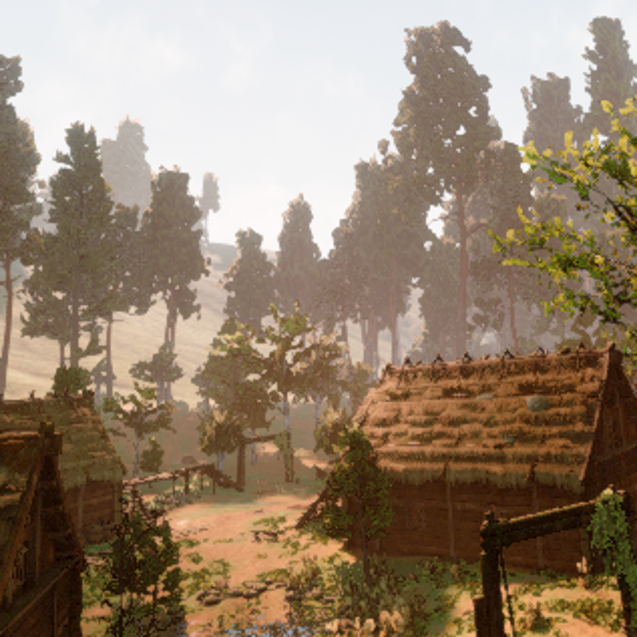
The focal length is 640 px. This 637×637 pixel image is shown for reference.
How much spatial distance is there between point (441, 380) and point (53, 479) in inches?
687

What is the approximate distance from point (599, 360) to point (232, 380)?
1979 inches

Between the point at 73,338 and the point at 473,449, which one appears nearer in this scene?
the point at 473,449

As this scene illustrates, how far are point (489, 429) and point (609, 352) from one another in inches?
240

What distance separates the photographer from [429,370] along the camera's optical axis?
107 feet

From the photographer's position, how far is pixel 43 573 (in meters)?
21.7

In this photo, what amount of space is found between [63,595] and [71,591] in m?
0.79

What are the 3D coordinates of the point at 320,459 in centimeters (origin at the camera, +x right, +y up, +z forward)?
(88, -1313, 6505)

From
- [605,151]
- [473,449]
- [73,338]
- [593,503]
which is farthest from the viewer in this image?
[73,338]

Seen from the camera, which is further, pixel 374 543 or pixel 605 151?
pixel 374 543

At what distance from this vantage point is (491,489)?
86.0 ft

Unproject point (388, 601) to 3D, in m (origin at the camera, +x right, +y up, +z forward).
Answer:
(2.71, -9.64, 23.75)

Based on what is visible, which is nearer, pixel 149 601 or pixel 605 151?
pixel 605 151

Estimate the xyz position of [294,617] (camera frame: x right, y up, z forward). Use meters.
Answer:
(-0.57, -11.47, 27.54)

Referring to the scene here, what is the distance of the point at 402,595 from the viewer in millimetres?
26183

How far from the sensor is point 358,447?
28122mm

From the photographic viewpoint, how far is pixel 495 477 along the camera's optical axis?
25644mm

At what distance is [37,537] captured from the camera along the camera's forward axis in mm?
20714

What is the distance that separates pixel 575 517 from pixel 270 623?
17.5 meters

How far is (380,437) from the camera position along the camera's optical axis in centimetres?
3143

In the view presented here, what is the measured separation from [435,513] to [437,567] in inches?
81.3

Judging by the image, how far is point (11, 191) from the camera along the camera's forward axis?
7262 centimetres

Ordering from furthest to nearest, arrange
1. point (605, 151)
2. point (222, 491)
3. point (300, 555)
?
point (222, 491)
point (300, 555)
point (605, 151)
